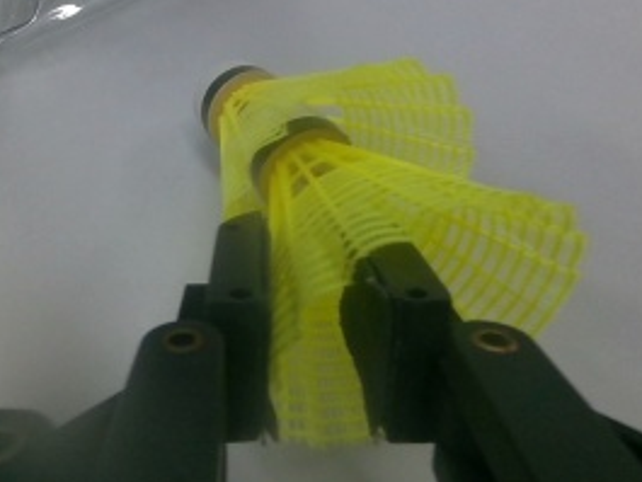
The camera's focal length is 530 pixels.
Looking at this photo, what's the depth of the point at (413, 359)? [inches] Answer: 3.0 inches
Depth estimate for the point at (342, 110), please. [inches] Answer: 5.1 inches
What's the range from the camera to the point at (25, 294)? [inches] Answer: 5.5 inches
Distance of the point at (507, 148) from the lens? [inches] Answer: 6.6 inches
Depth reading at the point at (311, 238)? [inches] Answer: 3.7 inches
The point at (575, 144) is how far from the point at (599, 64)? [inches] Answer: 1.6 inches
